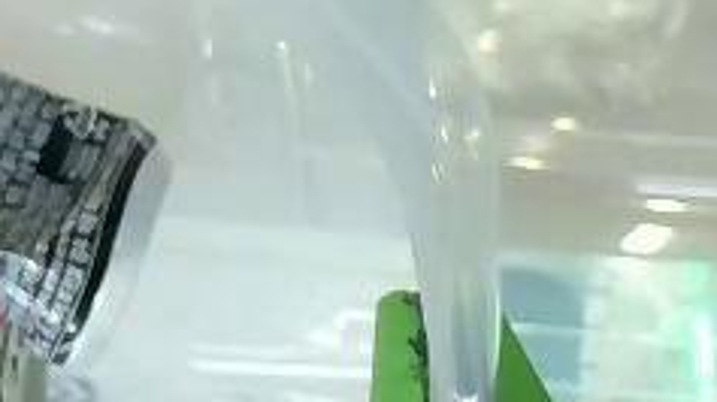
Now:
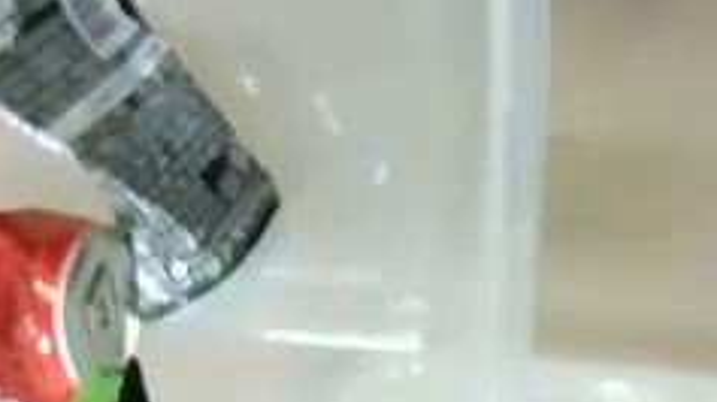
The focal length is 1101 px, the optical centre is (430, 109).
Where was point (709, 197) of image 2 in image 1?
out of view
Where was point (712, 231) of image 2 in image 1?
out of view
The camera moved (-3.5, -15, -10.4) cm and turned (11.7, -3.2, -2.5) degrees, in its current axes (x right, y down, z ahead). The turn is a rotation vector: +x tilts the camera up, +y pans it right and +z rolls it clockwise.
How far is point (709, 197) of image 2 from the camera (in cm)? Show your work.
Match in image 1: out of view, so can't triangulate
Estimated depth: about 40.1 cm
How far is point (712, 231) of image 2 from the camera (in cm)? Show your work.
Match in image 1: out of view, so can't triangulate
Estimated depth: about 40.5 cm
